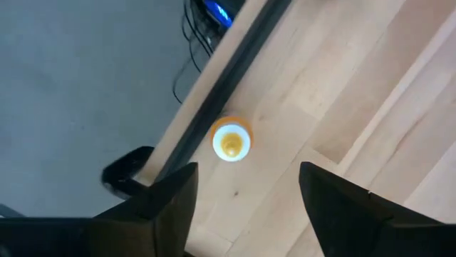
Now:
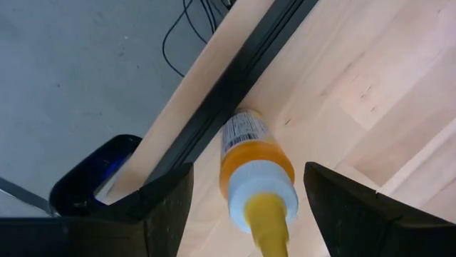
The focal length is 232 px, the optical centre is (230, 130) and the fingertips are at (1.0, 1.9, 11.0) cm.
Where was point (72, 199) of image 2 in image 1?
[117, 177]
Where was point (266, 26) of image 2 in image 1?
[238, 55]
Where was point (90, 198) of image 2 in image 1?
[128, 178]
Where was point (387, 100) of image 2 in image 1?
[329, 98]
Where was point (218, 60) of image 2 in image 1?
[209, 78]
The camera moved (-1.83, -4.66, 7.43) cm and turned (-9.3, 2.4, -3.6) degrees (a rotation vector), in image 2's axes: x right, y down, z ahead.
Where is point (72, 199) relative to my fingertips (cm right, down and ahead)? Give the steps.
In image 1: (117, 177)
Lens distortion: small
Corrected for the turn = (117, 177) rotated by (9.3, -2.4, 3.6) degrees = (105, 132)
Disparity in y = 132 - 199 = -67 px
Pixels from centre = 132 - 130 = 2 px
Depth = (focal length * move down - pixels from centre * move ahead) / disparity = (232 * (-4.66) - 2 * 7.43) / (-67) = (-1081.12 - 14.86) / (-67) = -1095.98 / (-67) = 16.4 cm
Right of the camera ~ -11.4 cm
Down from the camera ~ 4.9 cm
From the fingertips = (right, down, depth) - fingertips = (-11.4, 4.9, 16.4) - (1.0, 1.9, 11.0) = (-12.4, 3.0, 5.4) cm
Would the fingertips close on that exact spot? no
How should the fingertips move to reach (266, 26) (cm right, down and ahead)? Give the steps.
In image 1: (238, 55)
Lens distortion: small
Corrected for the turn = (238, 55) rotated by (9.3, -2.4, 3.6) degrees = (235, 11)
Disparity in x = 235 - 266 = -31 px
Pixels from centre = 235 - 230 = 5 px
Depth = (focal length * move right - pixels from centre * move ahead) / disparity = (232 * (-1.83) - 5 * 7.43) / (-31) = (-424.56 - 37.15) / (-31) = -461.71 / (-31) = 14.9 cm
Right of the camera = (x - centre x) * depth / focal length = (266 - 230) * 14.9 / 232 = 2.3 cm
Down from the camera = (y - centre y) * depth / focal length = (26 - 130) * 14.9 / 232 = -6.7 cm
From the fingertips = (right, down, depth) - fingertips = (2.3, -6.7, 14.9) - (1.0, 1.9, 11.0) = (1.3, -8.6, 3.9) cm
Would the fingertips close on that exact spot? no
